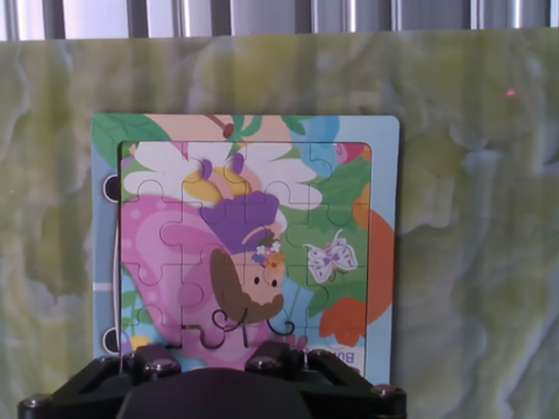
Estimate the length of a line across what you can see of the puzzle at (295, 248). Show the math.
Actual size ≈ 13.7 cm
Edge pixels: (118, 247), (393, 249)
Apparent size = √((393 - 118)² + (249 - 247)²) = 275 px
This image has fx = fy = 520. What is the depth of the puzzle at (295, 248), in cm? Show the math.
Distance = focal length · actual size / apparent size = 520 · 13.7 / 275 = 25.9 cm
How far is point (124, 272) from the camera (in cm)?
26.1
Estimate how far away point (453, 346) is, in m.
0.27
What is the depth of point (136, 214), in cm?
25.8
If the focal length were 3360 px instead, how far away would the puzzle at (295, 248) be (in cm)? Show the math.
Distance = focal length · actual size / apparent size = 3360 · 13.7 / 275 = 167.4 cm
